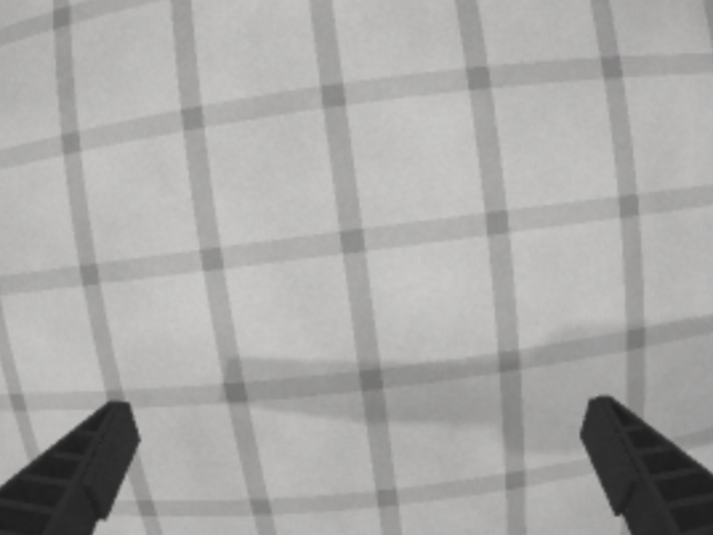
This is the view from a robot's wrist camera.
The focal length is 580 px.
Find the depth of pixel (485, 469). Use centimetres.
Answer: 13.9 centimetres
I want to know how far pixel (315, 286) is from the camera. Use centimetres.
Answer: 13.3 centimetres
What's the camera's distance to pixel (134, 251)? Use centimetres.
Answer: 13.3 centimetres
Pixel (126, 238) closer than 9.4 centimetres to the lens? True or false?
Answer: False
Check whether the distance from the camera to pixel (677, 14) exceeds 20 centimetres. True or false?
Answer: False
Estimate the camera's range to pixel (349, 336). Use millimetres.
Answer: 135 millimetres
